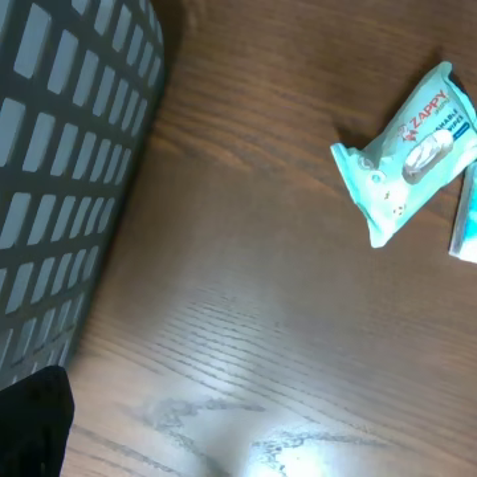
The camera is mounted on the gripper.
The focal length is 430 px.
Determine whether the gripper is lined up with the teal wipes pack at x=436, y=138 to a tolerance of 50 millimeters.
no

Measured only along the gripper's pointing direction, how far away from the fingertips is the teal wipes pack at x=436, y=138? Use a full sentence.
To be level with the teal wipes pack at x=436, y=138, the gripper must still advance 0.23 meters.

